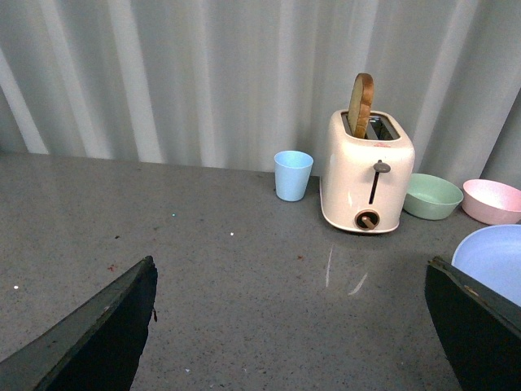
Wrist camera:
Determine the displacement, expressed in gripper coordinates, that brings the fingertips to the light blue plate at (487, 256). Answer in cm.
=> right by 26.7cm, down by 18.5cm and forward by 22.7cm
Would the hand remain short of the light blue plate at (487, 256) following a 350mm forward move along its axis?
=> no
